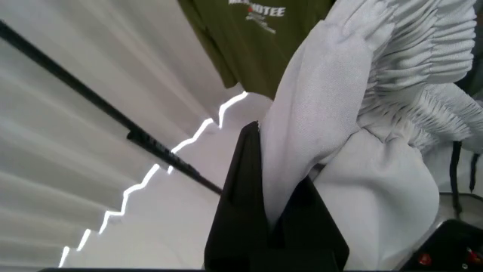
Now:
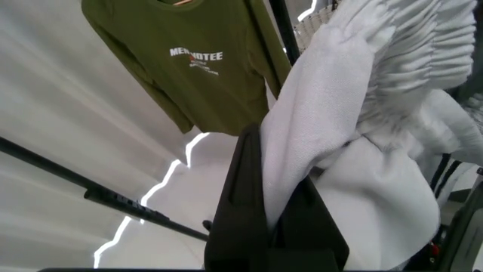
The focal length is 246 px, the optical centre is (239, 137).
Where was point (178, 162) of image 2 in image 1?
[210, 121]
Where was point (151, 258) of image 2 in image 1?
[174, 207]
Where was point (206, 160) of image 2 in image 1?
[238, 123]
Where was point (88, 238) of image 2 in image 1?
[120, 177]
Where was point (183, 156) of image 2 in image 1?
[216, 115]
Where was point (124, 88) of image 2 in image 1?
[169, 37]
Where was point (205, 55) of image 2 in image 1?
[266, 9]
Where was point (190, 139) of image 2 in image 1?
[226, 99]
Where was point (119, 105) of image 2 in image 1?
[162, 54]
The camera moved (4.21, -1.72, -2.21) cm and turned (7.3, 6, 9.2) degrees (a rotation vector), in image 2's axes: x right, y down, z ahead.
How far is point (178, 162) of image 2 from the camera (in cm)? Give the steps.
Same point in image 1: (210, 121)
Lens distortion: small
With the camera's turn undone = (210, 121) rotated by (-7.3, -6, -9.2) degrees = (184, 159)
Shift in x = 184 − 178 = 6 px, too small to triangulate
Estimated depth ≈ 152.3 cm
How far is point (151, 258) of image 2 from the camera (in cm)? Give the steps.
Same point in image 1: (174, 207)
Lens distortion: small
With the camera's turn undone = (174, 207) rotated by (-7.3, -6, -9.2) degrees = (157, 258)
Shift in x = 157 − 151 = 6 px, too small to triangulate
Estimated depth ≈ 127.2 cm
